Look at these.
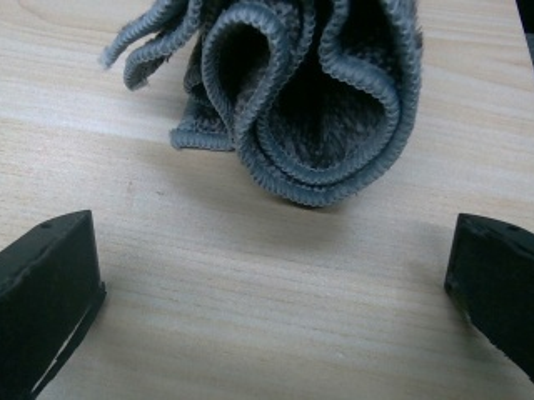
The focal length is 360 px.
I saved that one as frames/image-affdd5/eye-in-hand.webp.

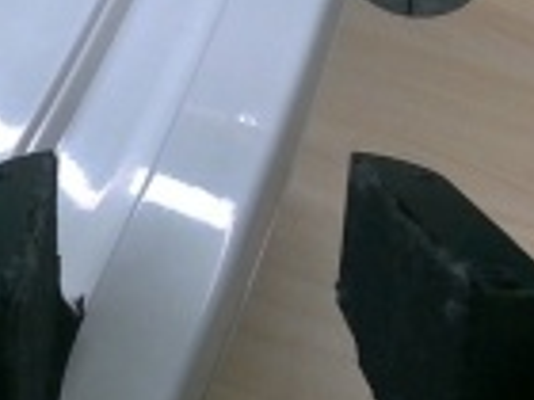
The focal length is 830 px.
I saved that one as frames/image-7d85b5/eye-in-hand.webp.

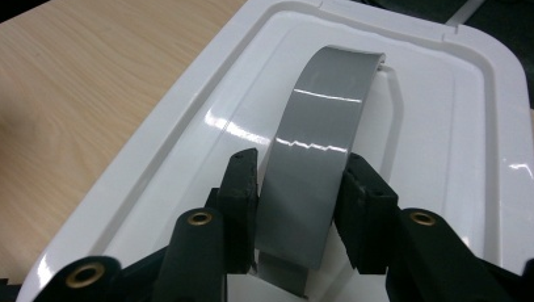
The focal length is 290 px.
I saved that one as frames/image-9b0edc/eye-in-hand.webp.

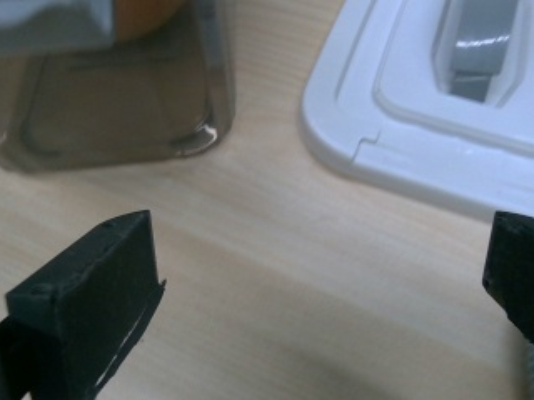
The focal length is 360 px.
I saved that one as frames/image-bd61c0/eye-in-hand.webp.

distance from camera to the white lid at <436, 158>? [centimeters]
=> 17.4 cm
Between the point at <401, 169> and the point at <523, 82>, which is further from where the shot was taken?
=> the point at <523, 82>
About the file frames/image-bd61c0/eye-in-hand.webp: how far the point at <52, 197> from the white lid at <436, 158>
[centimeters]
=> 18.9 cm
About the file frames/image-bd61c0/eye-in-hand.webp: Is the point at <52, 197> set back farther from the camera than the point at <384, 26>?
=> no
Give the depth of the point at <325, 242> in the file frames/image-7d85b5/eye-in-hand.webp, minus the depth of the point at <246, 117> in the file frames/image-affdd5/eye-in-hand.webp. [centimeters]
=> 18.5 cm
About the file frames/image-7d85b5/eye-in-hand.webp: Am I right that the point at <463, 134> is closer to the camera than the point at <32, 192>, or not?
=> no
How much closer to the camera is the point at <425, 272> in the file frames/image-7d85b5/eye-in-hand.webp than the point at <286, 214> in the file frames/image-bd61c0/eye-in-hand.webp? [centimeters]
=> 9.1 cm
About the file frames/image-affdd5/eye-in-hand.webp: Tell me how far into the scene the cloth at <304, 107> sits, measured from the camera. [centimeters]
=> 10.2 cm
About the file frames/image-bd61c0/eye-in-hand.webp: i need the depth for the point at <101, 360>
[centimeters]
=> 6.8 cm
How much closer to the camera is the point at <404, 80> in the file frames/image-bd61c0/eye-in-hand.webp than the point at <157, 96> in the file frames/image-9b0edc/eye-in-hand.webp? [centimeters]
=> 12.1 cm
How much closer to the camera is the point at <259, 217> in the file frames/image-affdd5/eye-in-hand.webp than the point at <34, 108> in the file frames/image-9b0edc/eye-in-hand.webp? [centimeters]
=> 19.7 cm
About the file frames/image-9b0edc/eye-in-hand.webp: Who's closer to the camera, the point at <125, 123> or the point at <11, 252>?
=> the point at <11, 252>
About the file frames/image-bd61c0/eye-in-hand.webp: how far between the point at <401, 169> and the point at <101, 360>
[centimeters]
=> 14.4 cm
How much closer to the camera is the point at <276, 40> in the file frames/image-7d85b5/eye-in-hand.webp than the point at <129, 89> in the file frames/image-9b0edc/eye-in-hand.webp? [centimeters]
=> 16.7 cm
